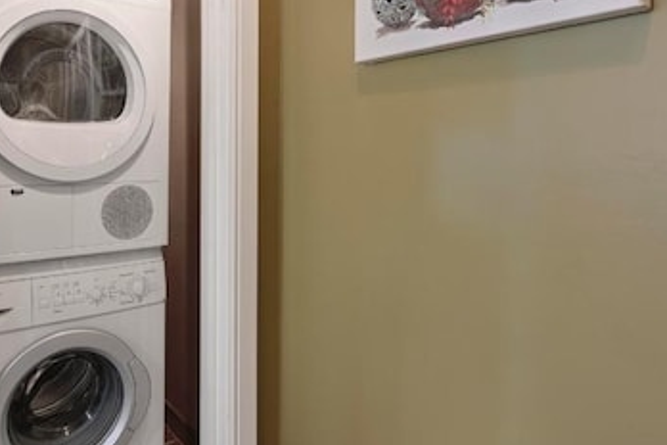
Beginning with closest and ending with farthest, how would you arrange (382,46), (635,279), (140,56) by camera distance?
(635,279)
(382,46)
(140,56)

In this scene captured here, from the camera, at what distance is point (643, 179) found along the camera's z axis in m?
0.76

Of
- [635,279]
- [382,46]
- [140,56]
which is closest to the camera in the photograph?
[635,279]

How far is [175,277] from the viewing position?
1.93m

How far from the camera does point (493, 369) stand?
962mm

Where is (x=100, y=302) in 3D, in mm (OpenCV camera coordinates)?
(-677, 231, 1298)

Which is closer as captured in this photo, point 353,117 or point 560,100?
point 560,100

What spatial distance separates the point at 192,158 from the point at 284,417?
0.99m

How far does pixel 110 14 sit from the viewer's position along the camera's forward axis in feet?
3.87

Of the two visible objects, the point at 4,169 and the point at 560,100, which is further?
the point at 4,169

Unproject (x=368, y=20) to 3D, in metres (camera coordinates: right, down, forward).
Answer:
(0.07, -0.44, 1.02)

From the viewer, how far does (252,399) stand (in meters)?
1.34

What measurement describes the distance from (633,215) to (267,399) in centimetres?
101

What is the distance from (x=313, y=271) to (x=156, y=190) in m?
0.54

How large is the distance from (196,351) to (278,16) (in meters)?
1.32

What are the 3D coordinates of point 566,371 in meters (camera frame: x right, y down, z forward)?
(0.33, 0.21, 0.88)

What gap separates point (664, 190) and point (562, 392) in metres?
0.34

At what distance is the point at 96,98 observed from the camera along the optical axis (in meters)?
1.28

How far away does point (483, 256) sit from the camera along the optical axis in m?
0.94

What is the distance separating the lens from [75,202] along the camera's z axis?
122 centimetres

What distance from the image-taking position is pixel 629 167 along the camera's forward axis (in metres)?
0.77

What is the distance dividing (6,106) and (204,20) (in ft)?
2.00

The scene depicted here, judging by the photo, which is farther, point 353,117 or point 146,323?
point 146,323
